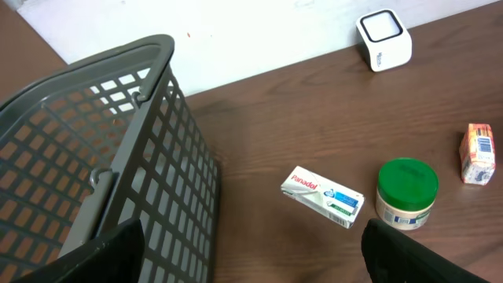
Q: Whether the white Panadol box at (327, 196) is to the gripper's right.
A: Yep.
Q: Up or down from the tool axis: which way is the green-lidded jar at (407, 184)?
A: It's down in the gripper's frame.
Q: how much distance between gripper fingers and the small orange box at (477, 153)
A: 388 millimeters.
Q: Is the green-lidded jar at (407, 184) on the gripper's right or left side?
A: My answer: right.
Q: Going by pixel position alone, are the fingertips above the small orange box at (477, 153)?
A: Nope.
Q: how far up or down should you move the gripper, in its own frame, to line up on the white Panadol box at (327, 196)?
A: It's 173 millimeters down in the gripper's frame.
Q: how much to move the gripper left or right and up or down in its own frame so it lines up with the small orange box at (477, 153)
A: It's 301 millimeters right and 92 millimeters down in the gripper's frame.
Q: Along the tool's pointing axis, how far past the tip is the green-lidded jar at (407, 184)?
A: Approximately 183 millimeters.
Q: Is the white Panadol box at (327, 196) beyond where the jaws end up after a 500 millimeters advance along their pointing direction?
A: Nope.
